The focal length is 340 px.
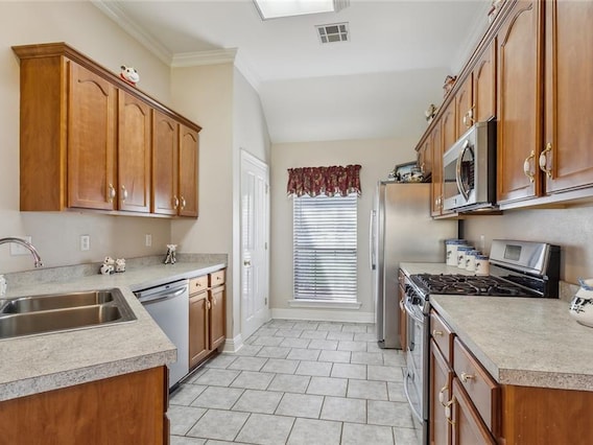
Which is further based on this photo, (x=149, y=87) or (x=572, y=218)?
(x=149, y=87)

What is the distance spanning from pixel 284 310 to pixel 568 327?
154 inches

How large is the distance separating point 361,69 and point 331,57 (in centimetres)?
45

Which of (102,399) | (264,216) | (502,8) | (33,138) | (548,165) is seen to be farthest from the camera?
(264,216)

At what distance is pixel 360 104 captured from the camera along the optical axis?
14.0 ft

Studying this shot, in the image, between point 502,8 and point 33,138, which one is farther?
point 33,138

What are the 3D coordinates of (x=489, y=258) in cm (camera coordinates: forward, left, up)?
(245, -144, -27)

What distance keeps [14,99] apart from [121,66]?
942mm

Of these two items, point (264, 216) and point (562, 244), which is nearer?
point (562, 244)

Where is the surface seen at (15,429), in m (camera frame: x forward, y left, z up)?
(0.91, 0.74, -0.55)

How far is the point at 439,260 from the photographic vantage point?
133 inches

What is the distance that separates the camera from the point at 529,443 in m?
0.84

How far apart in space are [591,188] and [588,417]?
66 centimetres

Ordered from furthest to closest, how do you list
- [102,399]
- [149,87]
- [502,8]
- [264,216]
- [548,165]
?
[264,216]
[149,87]
[502,8]
[548,165]
[102,399]

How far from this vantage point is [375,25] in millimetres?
2963

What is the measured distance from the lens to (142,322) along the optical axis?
137 centimetres

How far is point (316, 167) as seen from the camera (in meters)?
4.70

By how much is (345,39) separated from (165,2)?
1.58 meters

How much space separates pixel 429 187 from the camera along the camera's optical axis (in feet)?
11.2

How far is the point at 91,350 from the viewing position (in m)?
1.07

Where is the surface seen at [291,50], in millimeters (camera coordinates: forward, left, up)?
(3440, 43, 1760)

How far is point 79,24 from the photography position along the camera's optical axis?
258 cm

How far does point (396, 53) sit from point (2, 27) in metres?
3.16
